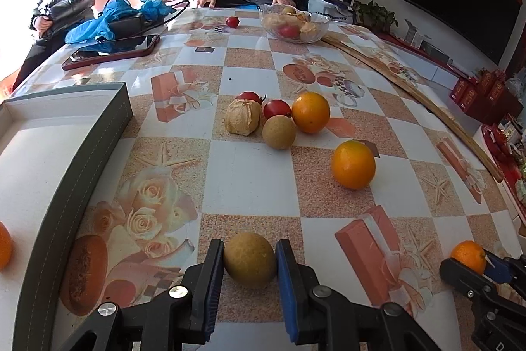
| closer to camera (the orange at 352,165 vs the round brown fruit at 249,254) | round brown fruit |
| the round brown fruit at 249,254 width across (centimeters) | 2.4 |
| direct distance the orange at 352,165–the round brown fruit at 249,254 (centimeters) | 9.5 |
